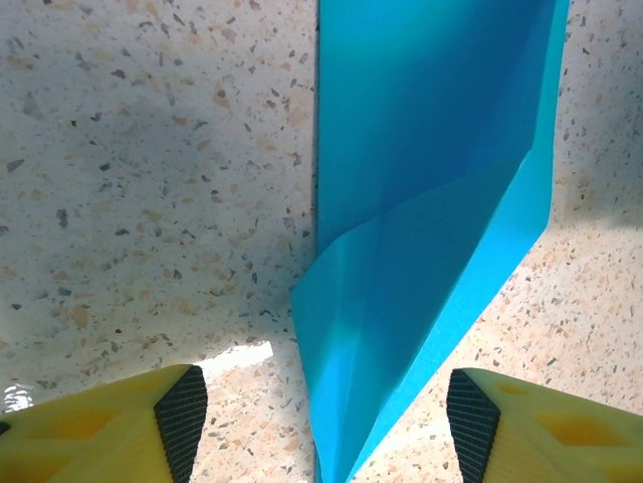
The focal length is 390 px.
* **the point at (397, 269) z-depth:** 11 centimetres
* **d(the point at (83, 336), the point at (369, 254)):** 8 centimetres
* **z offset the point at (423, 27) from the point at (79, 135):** 3 centimetres
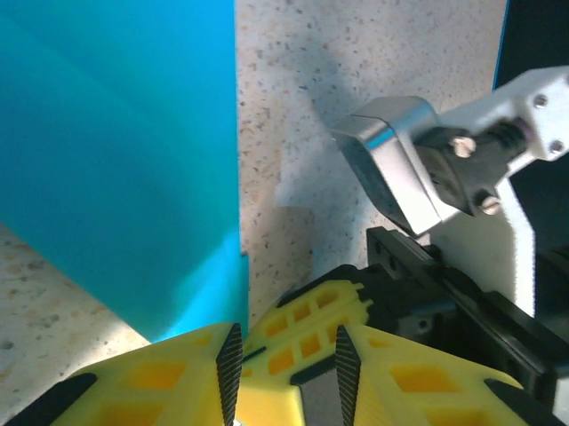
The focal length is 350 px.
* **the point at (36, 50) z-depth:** 7 centimetres
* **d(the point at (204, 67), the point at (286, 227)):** 7 centimetres
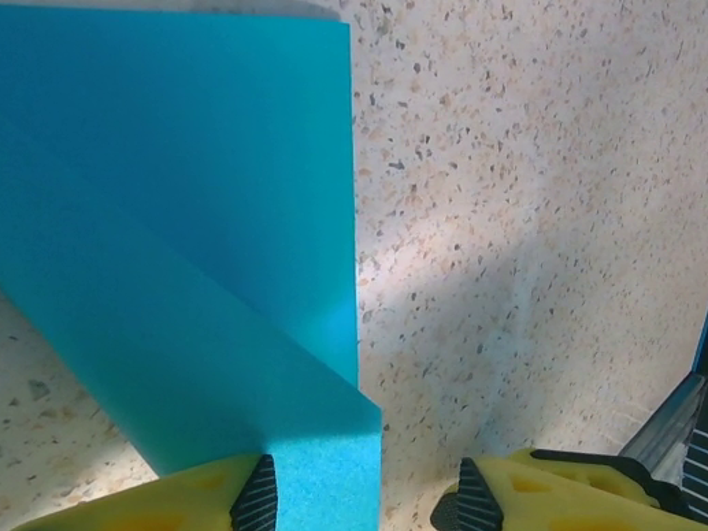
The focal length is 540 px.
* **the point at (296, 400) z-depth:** 10 centimetres
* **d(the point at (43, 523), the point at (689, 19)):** 29 centimetres
